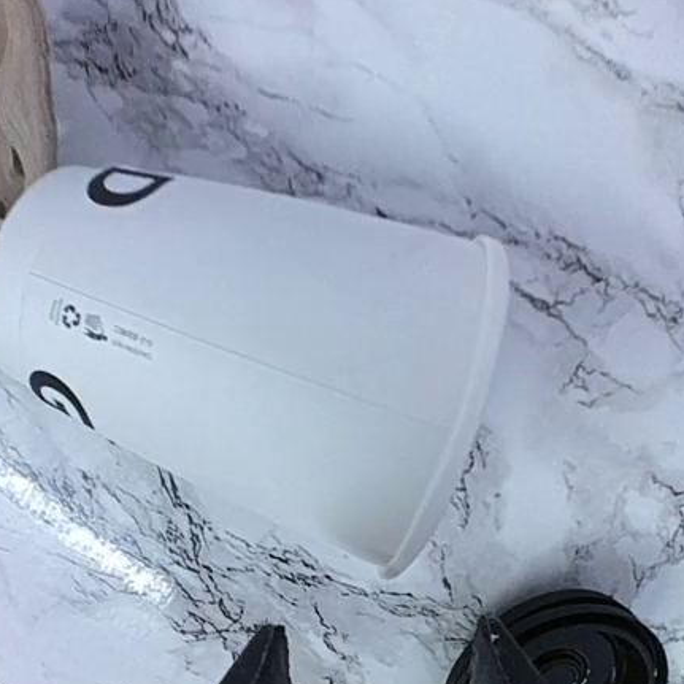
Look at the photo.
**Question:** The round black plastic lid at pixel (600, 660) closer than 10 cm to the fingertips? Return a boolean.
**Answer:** False

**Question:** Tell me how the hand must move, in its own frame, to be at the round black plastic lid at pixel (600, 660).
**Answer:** 9.3 cm right / 10.4 cm down / 5.9 cm forward

